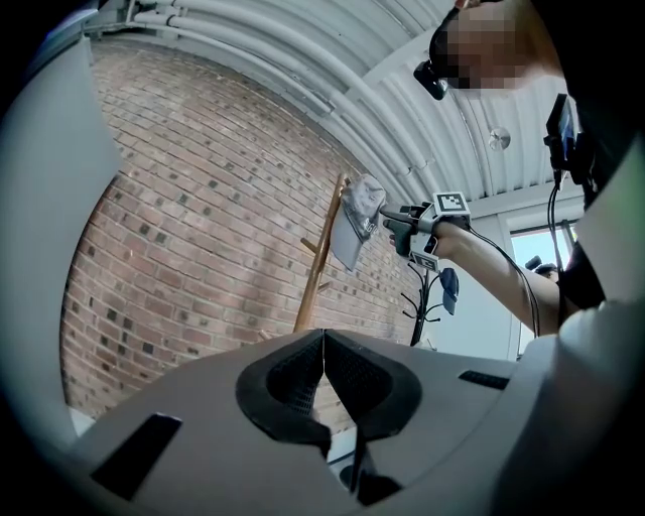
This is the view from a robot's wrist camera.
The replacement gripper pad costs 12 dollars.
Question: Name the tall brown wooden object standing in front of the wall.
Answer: It is a wooden coat stand with pegs.

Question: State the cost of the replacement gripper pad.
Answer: 12 dollars

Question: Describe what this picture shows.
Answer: A fisheye view past a gripper shows a person reaching out with a hand-held device toward a cap on a wooden stand, with a brick wall behind and a white ceiling with pipes above.

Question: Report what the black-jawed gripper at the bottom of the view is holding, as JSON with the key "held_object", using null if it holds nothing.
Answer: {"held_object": null}

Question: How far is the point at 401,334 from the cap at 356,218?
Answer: 148.5 cm or so.

